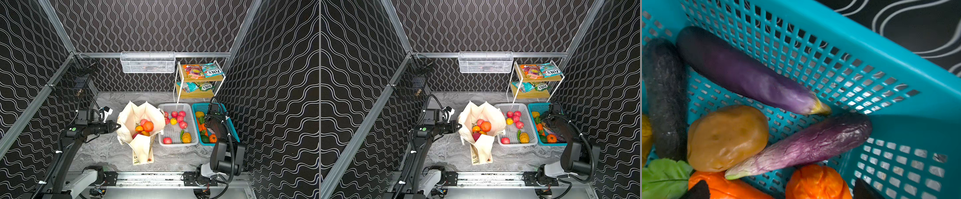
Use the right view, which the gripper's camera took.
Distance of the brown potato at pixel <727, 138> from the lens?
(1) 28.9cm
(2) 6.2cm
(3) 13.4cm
3
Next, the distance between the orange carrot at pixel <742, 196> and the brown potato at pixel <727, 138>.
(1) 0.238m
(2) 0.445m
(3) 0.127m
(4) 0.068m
4
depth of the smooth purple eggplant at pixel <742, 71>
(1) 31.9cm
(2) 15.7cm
2
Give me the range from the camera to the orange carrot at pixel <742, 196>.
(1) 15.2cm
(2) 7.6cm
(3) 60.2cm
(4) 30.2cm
1
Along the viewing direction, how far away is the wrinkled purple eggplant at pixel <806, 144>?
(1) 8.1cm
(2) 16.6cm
2
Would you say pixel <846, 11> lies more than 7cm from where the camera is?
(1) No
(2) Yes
2
